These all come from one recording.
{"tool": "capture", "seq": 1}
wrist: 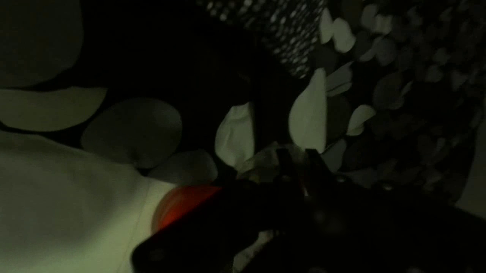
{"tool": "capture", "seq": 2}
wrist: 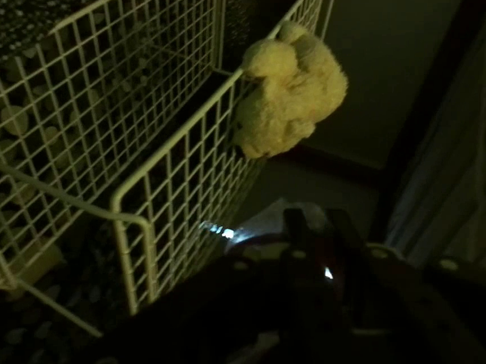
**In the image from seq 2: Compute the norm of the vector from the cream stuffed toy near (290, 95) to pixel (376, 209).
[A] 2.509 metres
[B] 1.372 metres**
B

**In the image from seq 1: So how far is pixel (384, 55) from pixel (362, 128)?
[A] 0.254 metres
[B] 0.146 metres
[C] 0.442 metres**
B

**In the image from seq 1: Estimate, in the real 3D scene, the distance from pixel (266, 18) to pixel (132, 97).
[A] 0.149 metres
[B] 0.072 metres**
A

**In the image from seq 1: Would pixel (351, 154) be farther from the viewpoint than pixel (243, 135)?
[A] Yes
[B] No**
A

